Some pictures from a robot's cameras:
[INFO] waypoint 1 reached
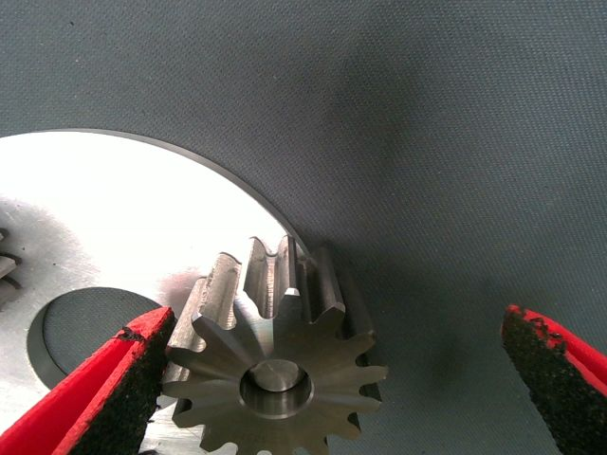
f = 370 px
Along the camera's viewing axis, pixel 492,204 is 11 cm out.
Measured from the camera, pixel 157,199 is 9 cm away.
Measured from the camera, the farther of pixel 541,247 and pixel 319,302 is pixel 541,247.
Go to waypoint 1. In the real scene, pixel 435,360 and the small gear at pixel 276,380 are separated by 7 cm, point to point.
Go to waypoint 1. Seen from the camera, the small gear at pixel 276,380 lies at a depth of 9 cm.
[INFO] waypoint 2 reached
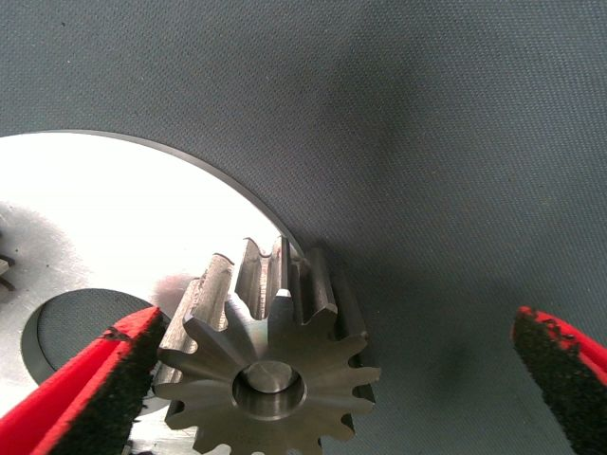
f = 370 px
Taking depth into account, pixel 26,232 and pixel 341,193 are 8 cm apart.
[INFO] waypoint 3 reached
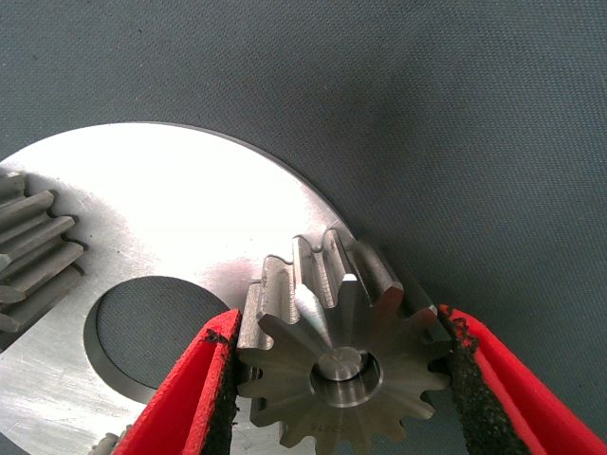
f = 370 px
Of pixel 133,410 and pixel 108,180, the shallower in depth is pixel 108,180.
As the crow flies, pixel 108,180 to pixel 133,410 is 8 cm.
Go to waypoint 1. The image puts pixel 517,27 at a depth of 9 cm.
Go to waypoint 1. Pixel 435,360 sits 13 cm from the camera.
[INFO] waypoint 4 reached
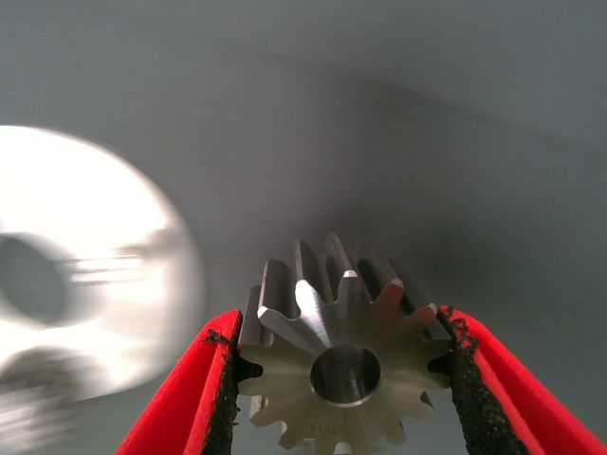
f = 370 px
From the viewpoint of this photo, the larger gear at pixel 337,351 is 8 cm away.
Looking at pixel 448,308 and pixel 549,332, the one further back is pixel 549,332.
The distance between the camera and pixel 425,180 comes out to 16 cm.
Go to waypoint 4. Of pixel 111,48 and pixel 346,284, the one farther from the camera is pixel 111,48.
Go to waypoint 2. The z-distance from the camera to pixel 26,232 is 9 cm.
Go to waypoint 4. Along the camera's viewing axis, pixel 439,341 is 8 cm out.
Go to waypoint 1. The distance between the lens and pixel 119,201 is 9 cm.
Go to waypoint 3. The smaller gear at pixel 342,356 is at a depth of 8 cm.
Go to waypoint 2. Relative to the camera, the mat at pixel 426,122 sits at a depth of 10 cm.
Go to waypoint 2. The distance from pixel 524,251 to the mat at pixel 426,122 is 6 cm.
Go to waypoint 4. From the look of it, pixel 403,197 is 16 cm from the camera.
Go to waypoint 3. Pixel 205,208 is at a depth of 10 cm.
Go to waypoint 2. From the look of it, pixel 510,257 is 12 cm from the camera.
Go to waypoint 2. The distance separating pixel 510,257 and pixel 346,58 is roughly 8 cm.
